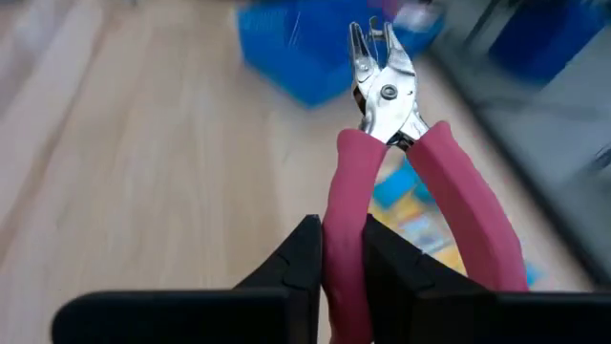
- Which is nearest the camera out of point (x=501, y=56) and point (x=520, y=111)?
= point (x=520, y=111)
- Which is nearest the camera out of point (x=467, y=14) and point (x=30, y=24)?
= point (x=30, y=24)
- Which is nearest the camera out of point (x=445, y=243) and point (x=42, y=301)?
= point (x=42, y=301)
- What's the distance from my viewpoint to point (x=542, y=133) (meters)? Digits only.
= 2.29
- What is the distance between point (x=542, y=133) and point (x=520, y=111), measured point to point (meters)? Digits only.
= 0.26
